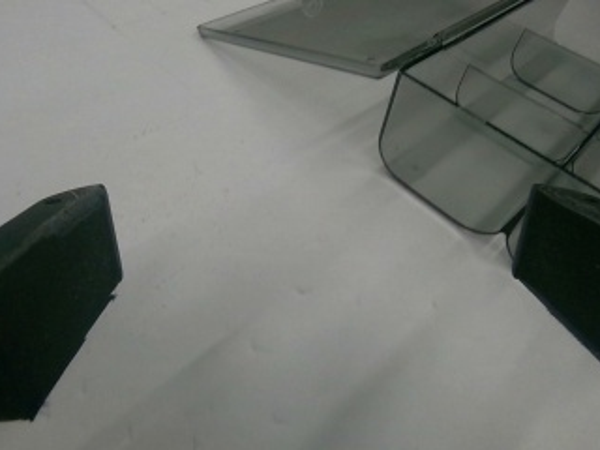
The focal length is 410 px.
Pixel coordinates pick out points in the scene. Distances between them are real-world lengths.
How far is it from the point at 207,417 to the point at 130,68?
6.49 inches

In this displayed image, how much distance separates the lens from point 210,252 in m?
0.139

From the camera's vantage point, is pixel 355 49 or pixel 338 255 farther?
pixel 355 49

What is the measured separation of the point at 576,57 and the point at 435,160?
6.79 inches

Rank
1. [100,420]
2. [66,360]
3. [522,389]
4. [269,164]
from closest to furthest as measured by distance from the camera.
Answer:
[66,360] → [100,420] → [522,389] → [269,164]

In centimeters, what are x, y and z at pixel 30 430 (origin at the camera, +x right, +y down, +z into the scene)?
(-6.8, 5.2, 10.1)

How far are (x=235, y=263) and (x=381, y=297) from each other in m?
0.051

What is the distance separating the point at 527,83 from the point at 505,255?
4.89 inches

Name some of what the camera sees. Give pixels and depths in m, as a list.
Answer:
- lid (349,32): 0.241 m

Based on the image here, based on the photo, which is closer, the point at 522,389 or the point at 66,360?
the point at 66,360

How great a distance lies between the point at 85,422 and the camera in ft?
0.339

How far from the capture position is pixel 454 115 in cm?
13.4

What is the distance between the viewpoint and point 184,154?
165 millimetres

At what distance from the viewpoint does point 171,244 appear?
13.9 centimetres

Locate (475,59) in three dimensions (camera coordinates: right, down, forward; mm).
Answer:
(83, -78, 191)

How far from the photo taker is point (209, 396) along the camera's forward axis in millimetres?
111

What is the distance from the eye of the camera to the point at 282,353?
121 millimetres

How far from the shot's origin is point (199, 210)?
14.9cm
